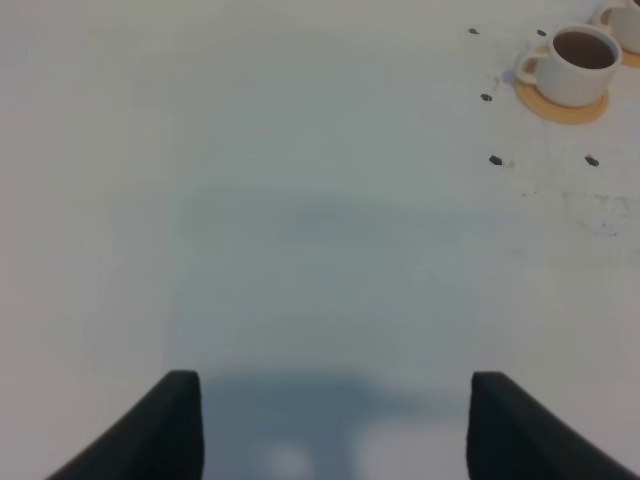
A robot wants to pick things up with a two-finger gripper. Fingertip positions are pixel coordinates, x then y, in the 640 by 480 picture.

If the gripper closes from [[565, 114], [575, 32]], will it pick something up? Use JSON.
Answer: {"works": true}

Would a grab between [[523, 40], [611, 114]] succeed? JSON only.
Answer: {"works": true}

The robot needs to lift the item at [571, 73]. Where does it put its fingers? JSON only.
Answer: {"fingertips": [[528, 42], [616, 106]]}

